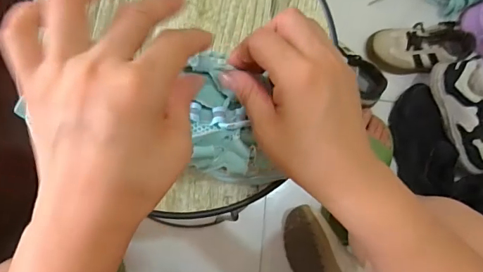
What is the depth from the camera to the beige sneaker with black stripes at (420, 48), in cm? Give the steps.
Edge pixels: (365, 50), (475, 46)
Real size across the view ≈ 21.8 cm
Size in the image = sqrt((475 - 365)^2 + (50 - 46)^2) = 110 px
Focal length ≈ 400 px
Depth = focal length * real size / size in the image = 400 * 21.8 / 110 = 79.3 cm
